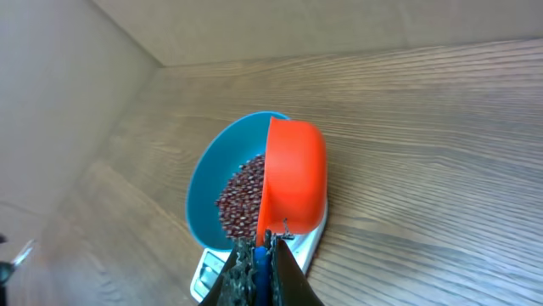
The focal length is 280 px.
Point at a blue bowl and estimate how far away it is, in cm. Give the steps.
Position in the image: (202, 182)
Edge pixels: (197, 241), (255, 112)
Size in pixels = √((255 − 197)² + (241 − 112)²) = 141 px
True size ≈ 16.5 cm
Depth = focal length × true size / size in pixels = 280 × 16.5 / 141 = 32.8 cm
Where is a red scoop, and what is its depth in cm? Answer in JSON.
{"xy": [293, 182], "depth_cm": 12.4}
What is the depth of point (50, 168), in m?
0.837
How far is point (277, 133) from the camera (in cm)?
13.5
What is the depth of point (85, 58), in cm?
83.1
